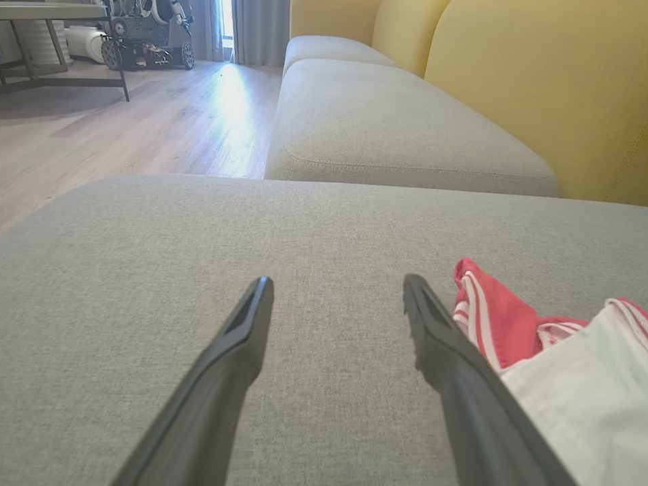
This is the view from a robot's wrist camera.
the spot at (x=126, y=412) compared to the spot at (x=50, y=64), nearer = The spot at (x=126, y=412).
depth order the spot at (x=165, y=348) vs the spot at (x=142, y=99) - farther = The spot at (x=142, y=99).
measured depth of the spot at (x=572, y=231) = 0.3 meters.
estimated depth of the spot at (x=90, y=71) = 2.5 meters.
camera-to-spot at (x=268, y=106) distance = 2.1 meters.
